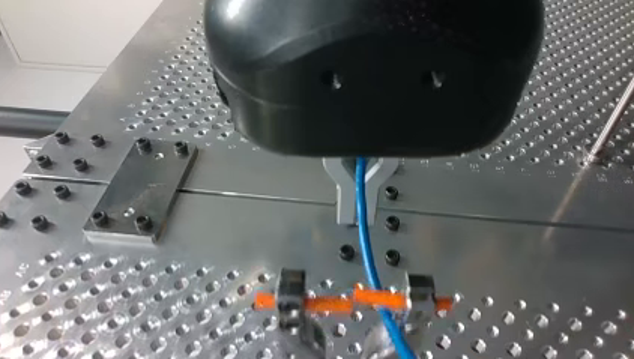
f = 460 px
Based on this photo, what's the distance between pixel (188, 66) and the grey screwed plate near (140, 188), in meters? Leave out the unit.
0.181
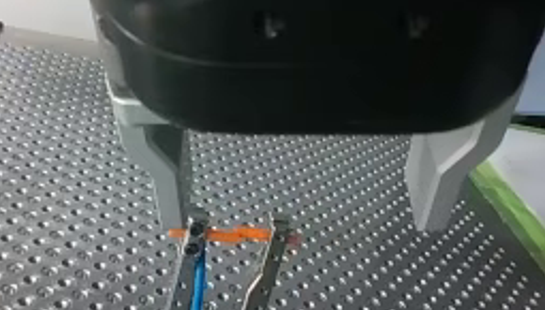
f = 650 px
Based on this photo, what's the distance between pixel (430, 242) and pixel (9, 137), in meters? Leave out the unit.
0.364
